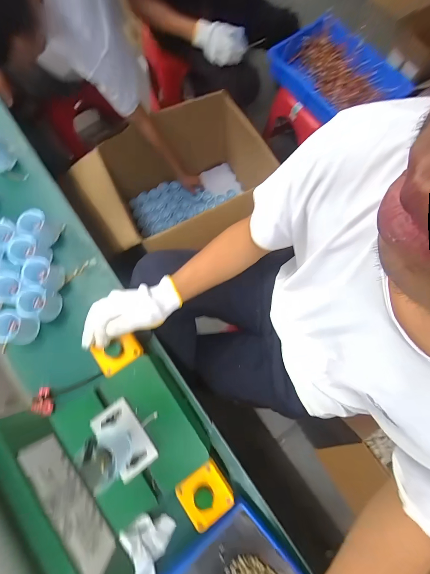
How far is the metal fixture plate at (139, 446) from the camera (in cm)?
38.1
